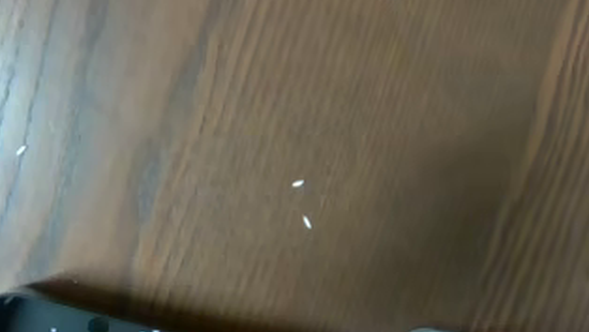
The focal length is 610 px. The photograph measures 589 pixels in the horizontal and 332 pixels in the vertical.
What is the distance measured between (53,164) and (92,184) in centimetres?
2.2

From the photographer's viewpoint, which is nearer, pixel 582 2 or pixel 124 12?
pixel 124 12

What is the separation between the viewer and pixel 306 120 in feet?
1.063

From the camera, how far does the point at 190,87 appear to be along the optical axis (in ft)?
1.008

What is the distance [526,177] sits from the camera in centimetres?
35.9

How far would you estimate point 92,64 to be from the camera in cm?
29.4

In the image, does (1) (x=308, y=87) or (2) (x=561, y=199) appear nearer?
(1) (x=308, y=87)

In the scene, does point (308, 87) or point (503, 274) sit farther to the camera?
point (503, 274)

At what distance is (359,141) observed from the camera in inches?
13.08

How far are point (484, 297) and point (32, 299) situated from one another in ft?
0.806

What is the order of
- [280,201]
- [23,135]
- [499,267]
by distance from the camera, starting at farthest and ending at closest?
[499,267]
[280,201]
[23,135]

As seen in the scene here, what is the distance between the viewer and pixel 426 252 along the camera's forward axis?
0.346 meters

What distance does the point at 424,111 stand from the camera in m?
0.341

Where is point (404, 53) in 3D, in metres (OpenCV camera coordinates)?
(0.058, -0.060, 0.336)

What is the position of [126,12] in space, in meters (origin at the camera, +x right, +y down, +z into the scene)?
(-0.084, -0.077, 0.297)

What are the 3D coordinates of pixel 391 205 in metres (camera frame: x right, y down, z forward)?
(0.051, 0.022, 0.339)

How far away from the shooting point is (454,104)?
1.133ft

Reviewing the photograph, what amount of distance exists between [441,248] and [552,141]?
0.089 meters

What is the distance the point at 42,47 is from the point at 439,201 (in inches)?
8.85

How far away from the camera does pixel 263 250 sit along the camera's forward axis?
322 mm

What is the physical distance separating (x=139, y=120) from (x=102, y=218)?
0.053 metres

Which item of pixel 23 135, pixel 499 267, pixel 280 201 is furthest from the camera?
pixel 499 267

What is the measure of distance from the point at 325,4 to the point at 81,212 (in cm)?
16.5
